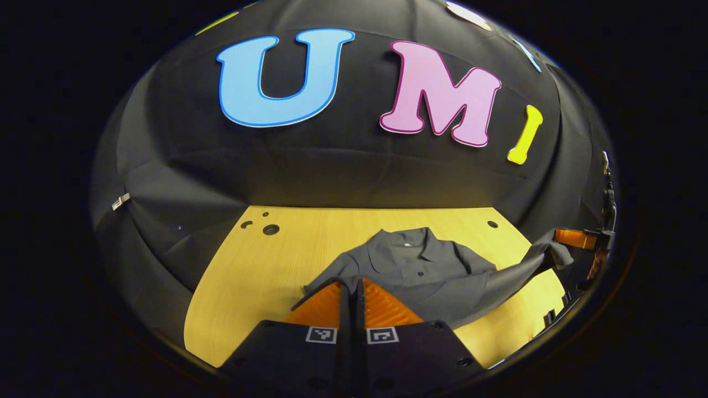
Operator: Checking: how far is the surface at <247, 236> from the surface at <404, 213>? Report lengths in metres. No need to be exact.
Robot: 0.53 m
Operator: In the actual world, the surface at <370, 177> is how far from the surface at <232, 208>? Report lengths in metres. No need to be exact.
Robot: 0.51 m
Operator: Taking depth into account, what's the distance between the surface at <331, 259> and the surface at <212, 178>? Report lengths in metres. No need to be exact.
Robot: 0.47 m
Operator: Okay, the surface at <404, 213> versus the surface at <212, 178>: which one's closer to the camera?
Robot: The surface at <212, 178>
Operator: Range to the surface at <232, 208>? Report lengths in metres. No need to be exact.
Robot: 0.55 m
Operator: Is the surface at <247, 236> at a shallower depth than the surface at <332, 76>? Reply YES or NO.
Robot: NO
